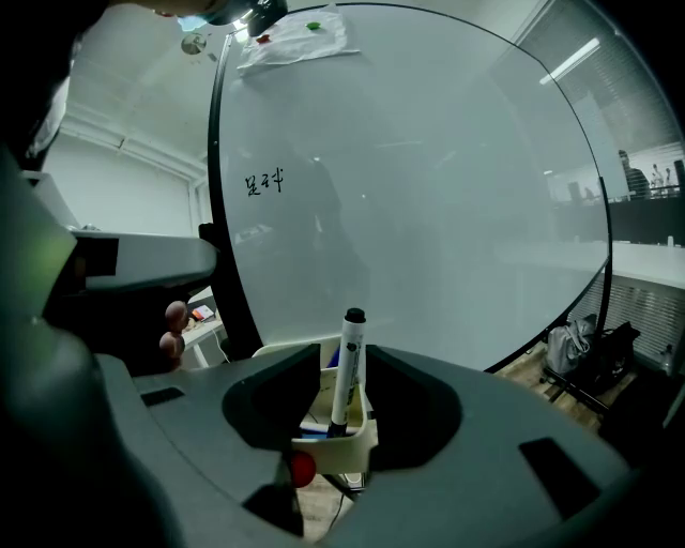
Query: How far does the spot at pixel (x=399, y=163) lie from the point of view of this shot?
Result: 0.156 m
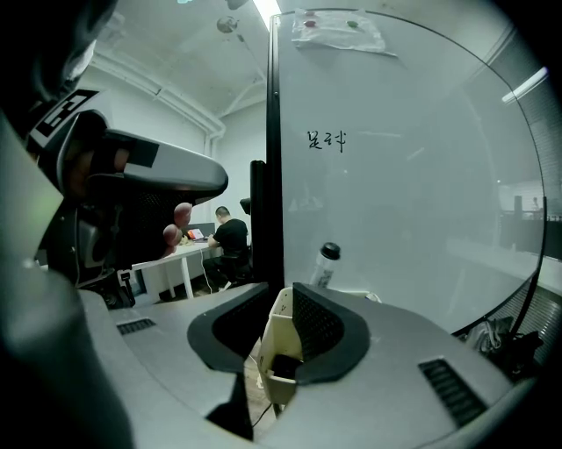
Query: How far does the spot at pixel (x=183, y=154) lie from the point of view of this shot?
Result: 0.075 m
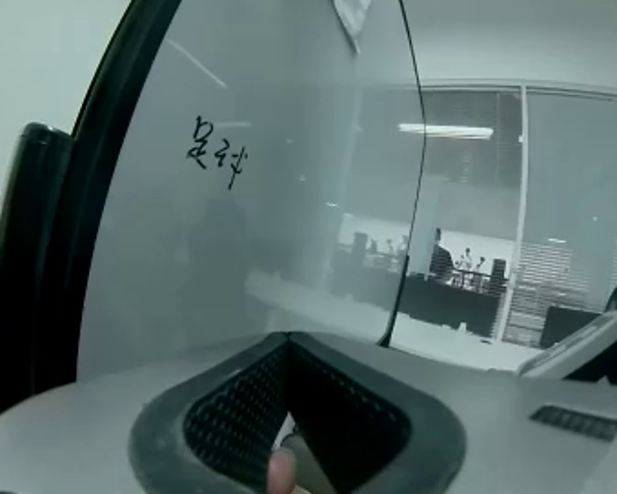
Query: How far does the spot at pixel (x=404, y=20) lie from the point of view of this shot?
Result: 0.504 m
